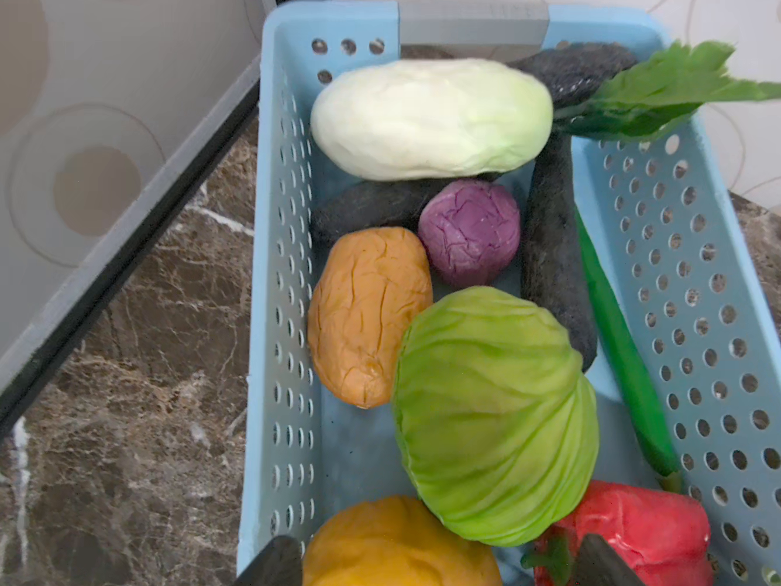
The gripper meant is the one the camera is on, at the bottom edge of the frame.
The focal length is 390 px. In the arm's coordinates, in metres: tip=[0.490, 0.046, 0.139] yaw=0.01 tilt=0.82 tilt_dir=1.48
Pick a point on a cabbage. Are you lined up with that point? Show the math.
Cabbage: at (491, 417)
Where the gripper would land if it went straight down: (415, 535)
Error right in the picture: about 0.023 m
Error up in the picture: about 0.037 m
Picture right, in the arm's axes = (cos(yaw), sin(yaw)) = (cos(0.01), sin(0.01)) = (1.000, 0.010)
Picture up, in the arm's axes = (-sin(yaw), cos(yaw)) = (-0.010, 1.000)
Move = error right * picture right + error up * picture up = 0.023 * (1.000, 0.010) + 0.037 * (-0.010, 1.000) = (0.023, 0.037) m
Target = tip + move = (0.490, 0.046) + (0.023, 0.037) = (0.513, 0.083) m
Length of the move = sqrt(0.023^2 + 0.037^2) = 0.044 m
Lined up (within 0.02 m)? 0.044 >= 0.02, so no
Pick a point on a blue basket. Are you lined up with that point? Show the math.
Blue basket: at (698, 290)
Where the gripper would land if it went straight down: (415, 535)
Error right in the picture: about 0.137 m
Error up in the picture: about 0.100 m
Picture right, in the arm's axes = (cos(yaw), sin(yaw)) = (cos(0.01), sin(0.01)) = (1.000, 0.010)
Picture up, in the arm's axes = (-sin(yaw), cos(yaw)) = (-0.010, 1.000)
Move = error right * picture right + error up * picture up = 0.137 * (1.000, 0.010) + 0.100 * (-0.010, 1.000) = (0.136, 0.101) m
Target = tip + move = (0.490, 0.046) + (0.136, 0.101) = (0.626, 0.147) m
Length of the move = sqrt(0.136^2 + 0.101^2) = 0.169 m
Lined up (within 0.02 m)? 0.169 >= 0.02, so no
